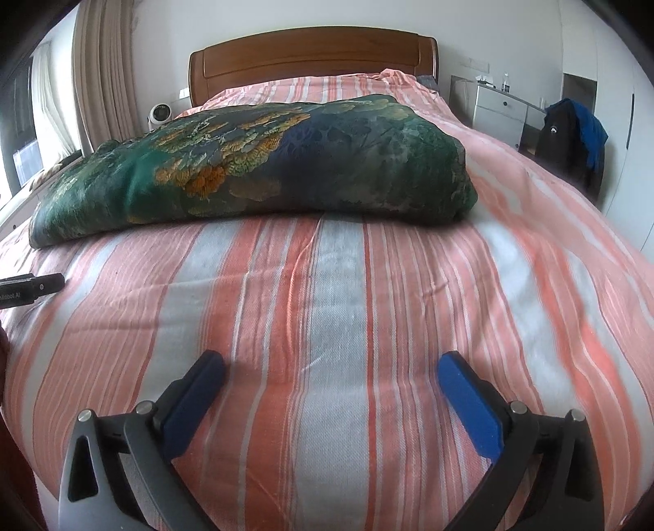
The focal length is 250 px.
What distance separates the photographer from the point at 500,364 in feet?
0.321

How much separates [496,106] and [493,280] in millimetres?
1779

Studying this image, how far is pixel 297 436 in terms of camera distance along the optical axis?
0.279ft

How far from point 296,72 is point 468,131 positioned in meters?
1.477

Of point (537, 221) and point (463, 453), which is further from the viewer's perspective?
point (537, 221)

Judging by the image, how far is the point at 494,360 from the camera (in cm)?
10.0

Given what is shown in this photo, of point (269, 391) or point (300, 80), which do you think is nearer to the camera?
point (269, 391)

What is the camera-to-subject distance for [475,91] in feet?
3.467

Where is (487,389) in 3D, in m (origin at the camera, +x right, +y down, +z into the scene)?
(0.056, 0.038, 0.070)

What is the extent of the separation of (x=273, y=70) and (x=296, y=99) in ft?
1.885

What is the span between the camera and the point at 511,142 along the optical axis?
4.030 feet

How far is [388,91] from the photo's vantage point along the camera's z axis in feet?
3.962

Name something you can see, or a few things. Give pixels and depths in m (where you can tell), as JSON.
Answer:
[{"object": "wooden headboard", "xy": [315, 61]}, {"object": "small fan", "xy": [160, 114], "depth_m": 1.402}]

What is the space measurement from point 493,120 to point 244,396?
1904 millimetres

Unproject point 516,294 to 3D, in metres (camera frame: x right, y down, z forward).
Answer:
(0.111, 0.008, 0.120)

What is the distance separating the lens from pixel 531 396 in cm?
8.2

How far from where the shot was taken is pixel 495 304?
119mm

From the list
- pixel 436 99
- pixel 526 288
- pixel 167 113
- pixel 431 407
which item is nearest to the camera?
pixel 431 407
